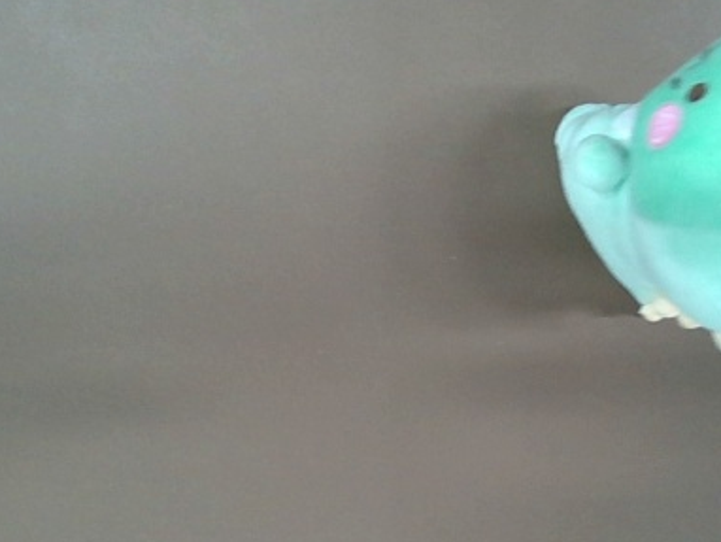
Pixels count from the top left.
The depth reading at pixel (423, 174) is 440 millimeters.
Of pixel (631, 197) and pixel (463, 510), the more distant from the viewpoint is pixel (463, 510).
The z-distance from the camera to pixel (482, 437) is 477 millimeters.
